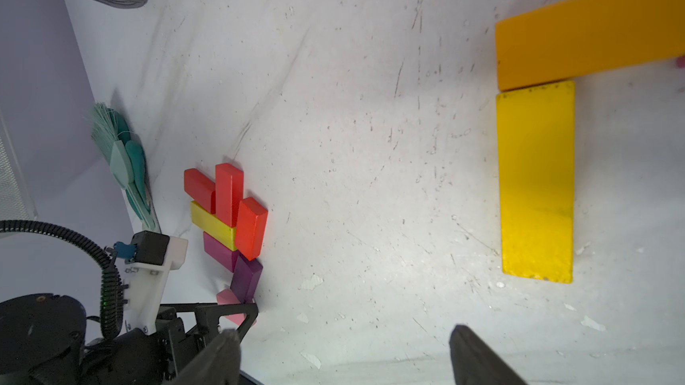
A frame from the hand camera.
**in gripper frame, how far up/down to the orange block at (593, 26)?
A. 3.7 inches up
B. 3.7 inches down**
A. 3.7 inches up

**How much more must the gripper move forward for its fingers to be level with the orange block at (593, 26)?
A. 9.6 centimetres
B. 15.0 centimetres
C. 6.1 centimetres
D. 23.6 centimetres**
C. 6.1 centimetres

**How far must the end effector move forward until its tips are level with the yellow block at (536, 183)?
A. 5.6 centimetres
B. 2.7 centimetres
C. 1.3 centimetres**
A. 5.6 centimetres

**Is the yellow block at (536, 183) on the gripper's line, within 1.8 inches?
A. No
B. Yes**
A. No

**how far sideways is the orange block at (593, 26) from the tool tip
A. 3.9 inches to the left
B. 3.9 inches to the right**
B. 3.9 inches to the right

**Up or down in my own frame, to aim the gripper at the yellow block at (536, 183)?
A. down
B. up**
B. up

